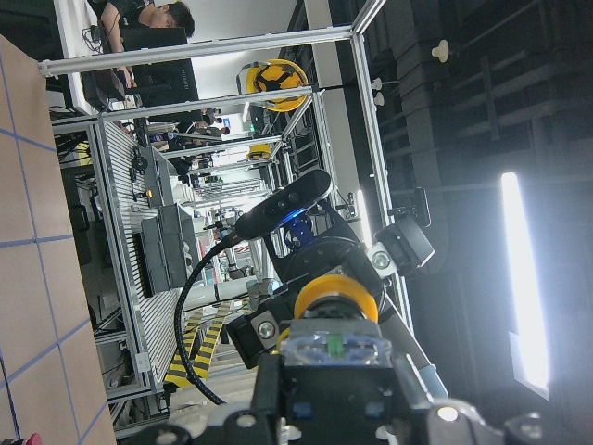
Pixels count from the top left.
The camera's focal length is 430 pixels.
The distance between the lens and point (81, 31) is 2090 millimeters.
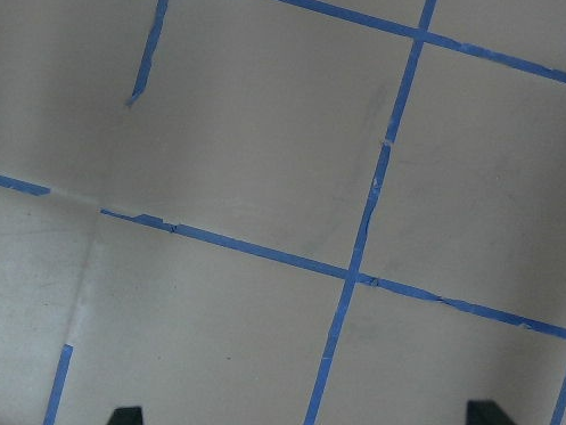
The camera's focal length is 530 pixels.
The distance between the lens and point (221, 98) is 506 millimeters.
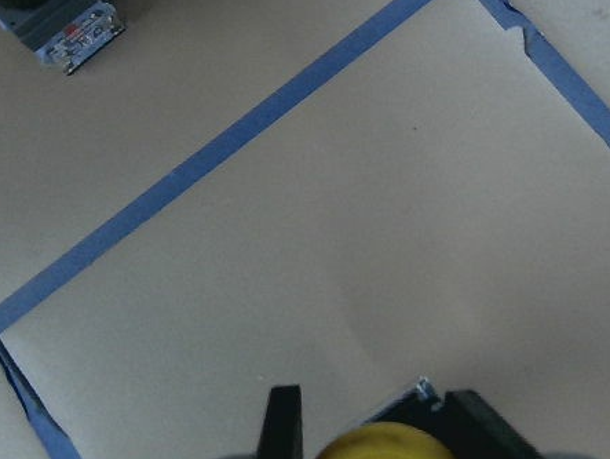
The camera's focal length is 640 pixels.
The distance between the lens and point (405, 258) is 248 millimeters.
